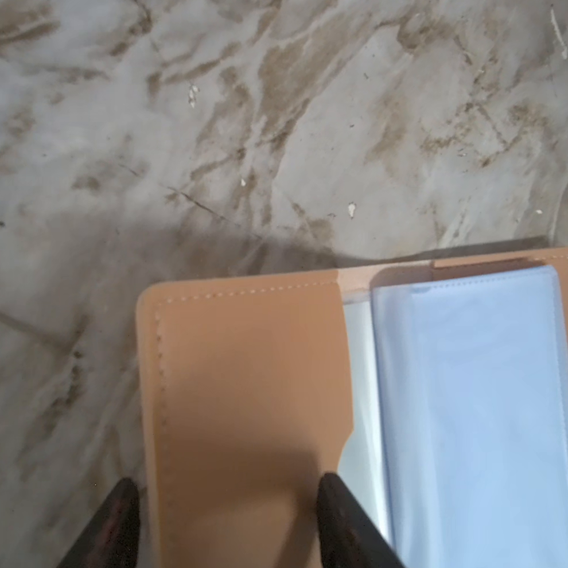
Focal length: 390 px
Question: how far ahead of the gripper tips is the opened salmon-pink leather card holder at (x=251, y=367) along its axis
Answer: The opened salmon-pink leather card holder at (x=251, y=367) is 1.8 cm ahead.

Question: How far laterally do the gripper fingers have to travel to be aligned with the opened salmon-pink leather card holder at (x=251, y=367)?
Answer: Estimate: 0.6 cm right.

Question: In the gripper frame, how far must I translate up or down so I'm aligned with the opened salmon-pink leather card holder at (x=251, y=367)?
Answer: It's 2.3 cm up.

